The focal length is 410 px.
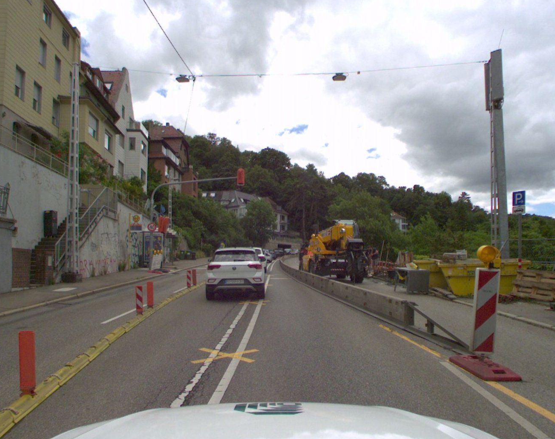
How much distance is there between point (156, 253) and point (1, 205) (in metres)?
10.4

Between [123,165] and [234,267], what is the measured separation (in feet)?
139

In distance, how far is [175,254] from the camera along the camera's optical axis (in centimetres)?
4086

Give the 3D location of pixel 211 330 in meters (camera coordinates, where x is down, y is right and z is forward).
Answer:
(2.05, -1.26, 7.56)

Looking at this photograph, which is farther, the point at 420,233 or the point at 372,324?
the point at 420,233

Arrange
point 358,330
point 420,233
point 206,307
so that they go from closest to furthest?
point 358,330, point 206,307, point 420,233

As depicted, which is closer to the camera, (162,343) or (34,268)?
(162,343)

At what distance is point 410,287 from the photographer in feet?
46.6

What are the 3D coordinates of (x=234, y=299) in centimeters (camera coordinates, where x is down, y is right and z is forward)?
(234, -132, 1195)

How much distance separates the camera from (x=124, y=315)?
925 centimetres

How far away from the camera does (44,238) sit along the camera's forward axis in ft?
60.0

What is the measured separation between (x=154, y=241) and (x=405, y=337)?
2466 centimetres

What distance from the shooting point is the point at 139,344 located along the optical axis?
21.2 feet

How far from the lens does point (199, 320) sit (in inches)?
339

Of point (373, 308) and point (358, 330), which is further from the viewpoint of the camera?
point (373, 308)

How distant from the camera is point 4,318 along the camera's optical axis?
9345 millimetres

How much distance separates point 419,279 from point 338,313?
234 inches

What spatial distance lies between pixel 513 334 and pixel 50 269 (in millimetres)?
15579

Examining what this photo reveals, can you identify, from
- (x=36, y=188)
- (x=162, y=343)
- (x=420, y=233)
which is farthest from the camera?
(x=420, y=233)

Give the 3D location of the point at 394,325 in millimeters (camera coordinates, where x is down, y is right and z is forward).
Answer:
(2051, 2240, 8004)

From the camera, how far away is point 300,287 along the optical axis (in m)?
15.9

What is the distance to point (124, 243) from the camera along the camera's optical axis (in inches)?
995

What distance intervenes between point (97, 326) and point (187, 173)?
7166cm
